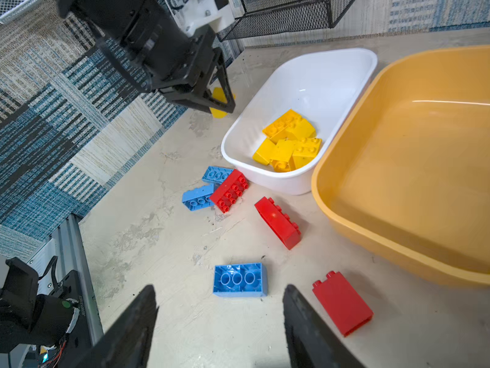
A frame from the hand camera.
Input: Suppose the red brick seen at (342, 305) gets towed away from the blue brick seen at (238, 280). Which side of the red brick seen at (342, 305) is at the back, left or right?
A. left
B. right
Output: A
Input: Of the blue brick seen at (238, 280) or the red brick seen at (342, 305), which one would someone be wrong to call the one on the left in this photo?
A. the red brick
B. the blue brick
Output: A
